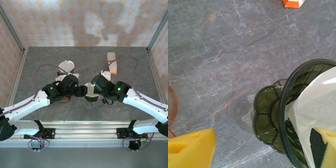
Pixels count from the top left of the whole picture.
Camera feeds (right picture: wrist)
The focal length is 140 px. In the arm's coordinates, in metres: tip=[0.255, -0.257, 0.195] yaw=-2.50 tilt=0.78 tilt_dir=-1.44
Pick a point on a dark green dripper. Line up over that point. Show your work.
Dark green dripper: pixel (271, 116)
Where the gripper would land: (220, 122)
Gap right in the picture ≈ 0.043 m
Gap up in the picture ≈ 0.012 m
Picture right, in the arm's axes = (cos(yaw), sin(yaw)) = (cos(-2.50), sin(-2.50)) = (-0.801, -0.598)
Picture up, in the arm's axes = (-sin(yaw), cos(yaw)) = (0.598, -0.801)
Move = gap right × picture right + gap up × picture up = 0.043 × (-0.801, -0.598) + 0.012 × (0.598, -0.801) = (-0.027, -0.035) m
Goal = tip + move = (0.255, -0.257) + (-0.027, -0.035) = (0.228, -0.292) m
Distance to move = √((-0.027)² + (-0.035)²) = 0.044 m
Lined up to begin with (within 0.02 m)? 0.044 ≥ 0.02, so no
